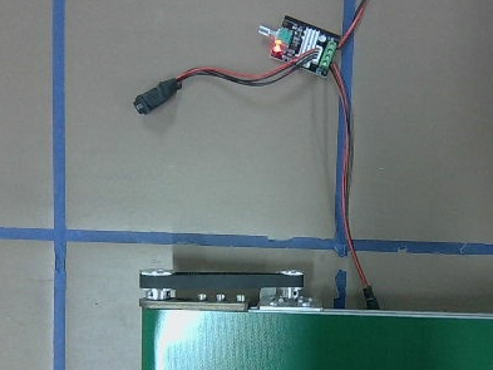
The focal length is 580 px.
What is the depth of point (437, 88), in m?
0.49
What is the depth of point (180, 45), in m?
0.48
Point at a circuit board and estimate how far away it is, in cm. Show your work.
Location: (294, 38)
Endpoints: (275, 35), (333, 56)
Size in pixels = √((333 - 275)² + (56 - 35)²) = 62 px
Physical size ≈ 5.1 cm
Depth = focal length × physical size / size in pixels = 580 × 5.1 / 62 = 47.7 cm
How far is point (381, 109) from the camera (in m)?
0.49
